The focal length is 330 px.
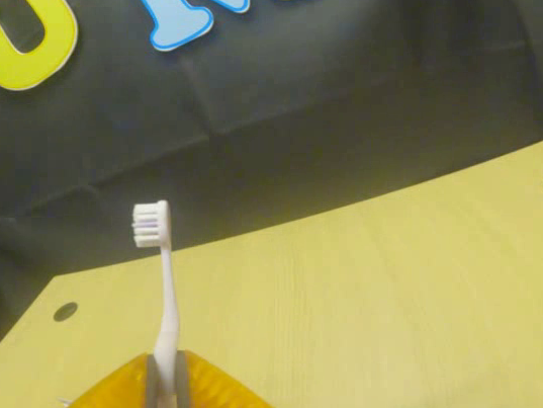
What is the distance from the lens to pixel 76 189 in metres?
0.58

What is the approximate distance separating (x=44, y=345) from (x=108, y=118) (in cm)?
46.8

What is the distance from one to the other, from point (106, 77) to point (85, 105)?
0.254ft

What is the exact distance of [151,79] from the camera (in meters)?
0.48

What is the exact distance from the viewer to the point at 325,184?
0.56 metres

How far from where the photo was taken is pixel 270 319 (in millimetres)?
362

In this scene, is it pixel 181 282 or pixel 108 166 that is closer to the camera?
pixel 181 282

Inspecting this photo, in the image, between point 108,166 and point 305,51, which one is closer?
point 305,51

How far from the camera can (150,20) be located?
42.7cm

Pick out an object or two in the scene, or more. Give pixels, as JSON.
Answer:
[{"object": "toothbrush", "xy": [166, 302]}]

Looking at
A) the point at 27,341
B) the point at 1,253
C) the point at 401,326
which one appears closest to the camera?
the point at 401,326

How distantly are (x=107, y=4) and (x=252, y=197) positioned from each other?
471 millimetres

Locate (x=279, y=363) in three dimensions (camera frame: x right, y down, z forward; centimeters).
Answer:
(2.0, 18.0, 29.5)

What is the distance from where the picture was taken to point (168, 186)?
0.58m

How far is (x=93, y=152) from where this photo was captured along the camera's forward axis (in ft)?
1.79

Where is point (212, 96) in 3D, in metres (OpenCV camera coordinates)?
(-0.084, -0.196, 0.493)

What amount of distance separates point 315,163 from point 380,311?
29.6 cm

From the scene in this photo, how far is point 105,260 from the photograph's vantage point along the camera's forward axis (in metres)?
0.67
